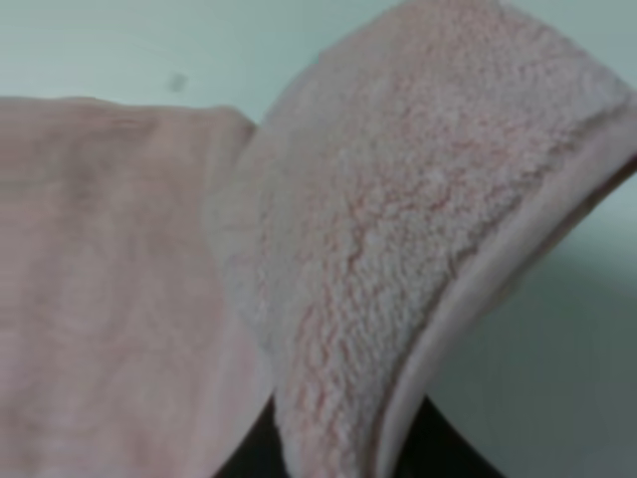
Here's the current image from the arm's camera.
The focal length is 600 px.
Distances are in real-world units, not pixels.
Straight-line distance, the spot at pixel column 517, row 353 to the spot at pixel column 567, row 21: fifteen centimetres.
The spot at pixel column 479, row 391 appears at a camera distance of twenty-five centimetres.
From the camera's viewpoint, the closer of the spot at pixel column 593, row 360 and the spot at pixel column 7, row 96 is the spot at pixel column 593, row 360.
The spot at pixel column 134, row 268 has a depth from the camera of twenty-six centimetres.
